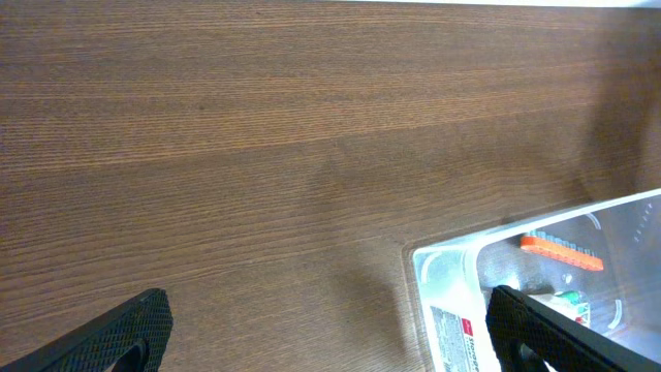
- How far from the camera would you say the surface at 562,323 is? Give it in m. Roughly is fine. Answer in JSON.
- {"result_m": 0.07}
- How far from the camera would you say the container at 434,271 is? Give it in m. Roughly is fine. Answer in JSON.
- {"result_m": 0.30}
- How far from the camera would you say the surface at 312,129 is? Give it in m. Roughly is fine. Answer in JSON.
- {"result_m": 0.32}
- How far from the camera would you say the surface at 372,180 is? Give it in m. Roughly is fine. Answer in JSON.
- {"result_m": 0.34}
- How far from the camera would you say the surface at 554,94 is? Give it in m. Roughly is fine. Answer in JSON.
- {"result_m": 0.44}
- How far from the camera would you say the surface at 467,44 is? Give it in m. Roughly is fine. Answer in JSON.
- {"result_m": 0.40}
